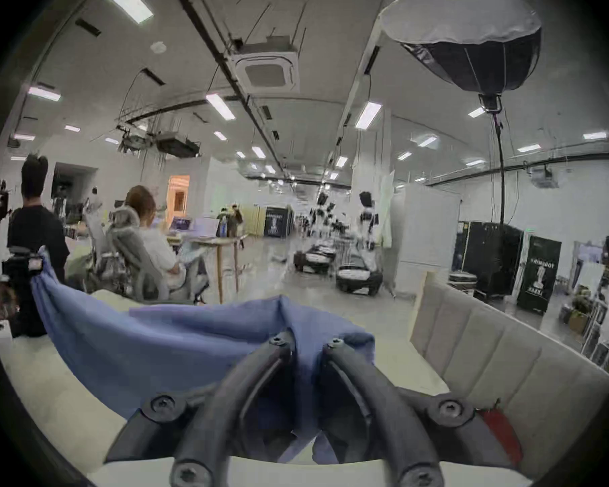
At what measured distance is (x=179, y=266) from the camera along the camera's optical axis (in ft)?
3.461

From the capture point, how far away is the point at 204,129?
18.615 feet

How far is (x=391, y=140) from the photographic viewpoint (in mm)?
5386

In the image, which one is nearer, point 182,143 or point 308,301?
point 308,301

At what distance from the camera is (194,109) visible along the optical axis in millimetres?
4711

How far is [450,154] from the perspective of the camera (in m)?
5.144

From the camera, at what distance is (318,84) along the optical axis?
3997mm

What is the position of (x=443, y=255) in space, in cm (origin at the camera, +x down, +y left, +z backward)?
(17.7, -221.4, -252.3)

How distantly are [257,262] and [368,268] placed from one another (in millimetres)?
2311

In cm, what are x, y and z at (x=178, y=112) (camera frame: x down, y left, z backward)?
(-454.2, 442.7, -468.5)

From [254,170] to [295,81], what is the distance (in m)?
5.235

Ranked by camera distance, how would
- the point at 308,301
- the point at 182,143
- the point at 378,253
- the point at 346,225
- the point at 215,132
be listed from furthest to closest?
the point at 215,132 → the point at 182,143 → the point at 378,253 → the point at 346,225 → the point at 308,301

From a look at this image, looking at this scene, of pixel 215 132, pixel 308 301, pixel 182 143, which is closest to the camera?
pixel 308 301

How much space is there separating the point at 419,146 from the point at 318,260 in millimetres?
5463

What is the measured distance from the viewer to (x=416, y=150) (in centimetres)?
542.3

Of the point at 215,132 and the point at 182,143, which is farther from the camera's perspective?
the point at 215,132

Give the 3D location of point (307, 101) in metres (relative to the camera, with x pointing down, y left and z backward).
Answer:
(-4.282, -0.051, -4.761)

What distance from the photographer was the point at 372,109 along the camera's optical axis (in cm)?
306.6

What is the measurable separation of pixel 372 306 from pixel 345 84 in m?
5.209

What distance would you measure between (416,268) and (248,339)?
3.095 m

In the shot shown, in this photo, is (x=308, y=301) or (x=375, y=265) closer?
(x=308, y=301)

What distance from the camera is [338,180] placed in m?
6.864

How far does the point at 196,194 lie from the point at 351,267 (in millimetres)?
5462
